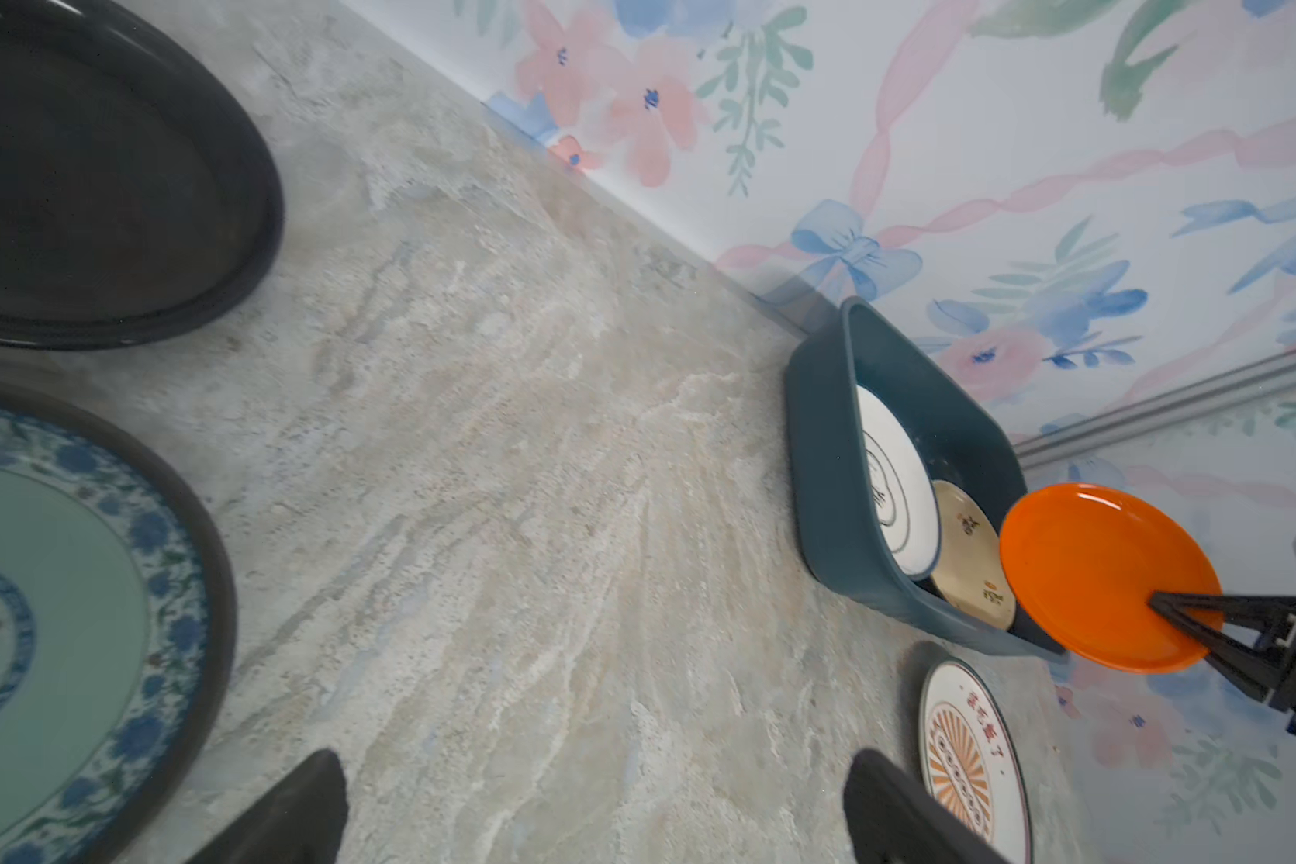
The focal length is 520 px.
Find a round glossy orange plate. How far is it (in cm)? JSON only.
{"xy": [1091, 547], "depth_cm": 45.0}
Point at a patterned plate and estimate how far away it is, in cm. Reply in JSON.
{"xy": [52, 599], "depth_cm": 16.4}
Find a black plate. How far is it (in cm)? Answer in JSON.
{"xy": [78, 191], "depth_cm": 19.6}
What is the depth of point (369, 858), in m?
0.19
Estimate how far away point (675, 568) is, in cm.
32.6
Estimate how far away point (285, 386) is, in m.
0.22
